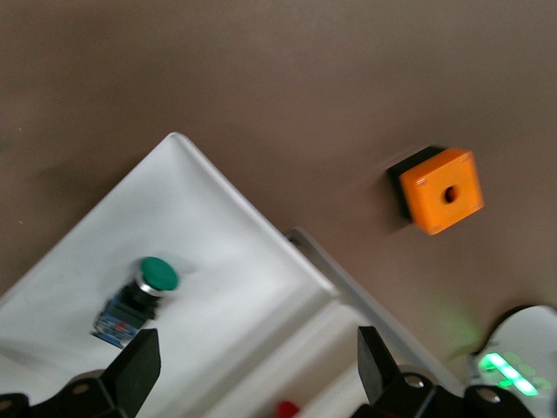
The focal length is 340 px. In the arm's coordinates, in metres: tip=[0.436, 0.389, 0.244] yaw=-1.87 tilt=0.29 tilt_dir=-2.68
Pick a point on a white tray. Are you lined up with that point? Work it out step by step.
White tray: pixel (218, 261)
Spot straight below the gripper: (231, 218)
Error right in the picture ≈ -0.016 m
Error up in the picture ≈ -0.044 m
Picture right, in the arm's axes = (cos(yaw), sin(yaw)) = (cos(-1.87), sin(-1.87)) = (-0.295, -0.956)
Picture up, in the arm's axes = (-sin(yaw), cos(yaw)) = (0.956, -0.295)
Move = error right * picture right + error up * picture up = -0.016 * (-0.295, -0.956) + (-0.044) * (0.956, -0.295) = (-0.037, 0.028) m
Target = tip + move = (0.436, 0.389) + (-0.037, 0.028) = (0.399, 0.417) m
Length of the move = sqrt((-0.037)^2 + 0.028^2) = 0.046 m
Lined up (within 0.02 m)? 0.046 >= 0.02, so no
